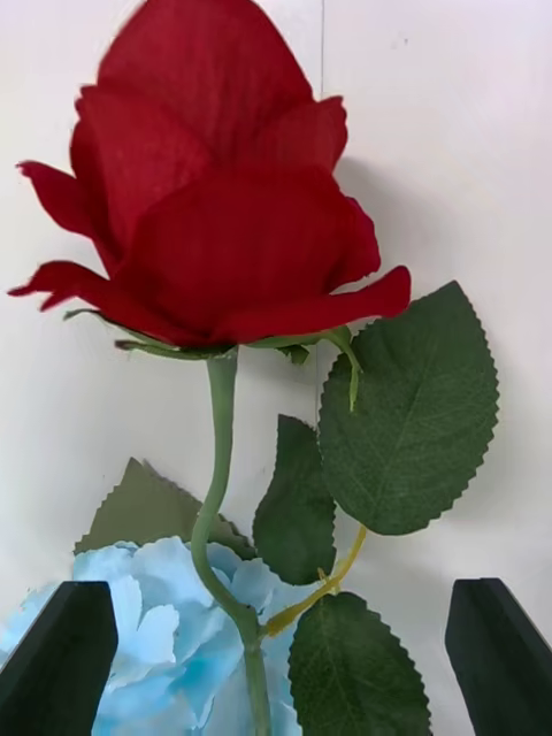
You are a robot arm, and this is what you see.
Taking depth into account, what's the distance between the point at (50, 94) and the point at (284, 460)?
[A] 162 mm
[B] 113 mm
[A] 162 mm

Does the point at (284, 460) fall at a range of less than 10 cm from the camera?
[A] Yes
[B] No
[B] No

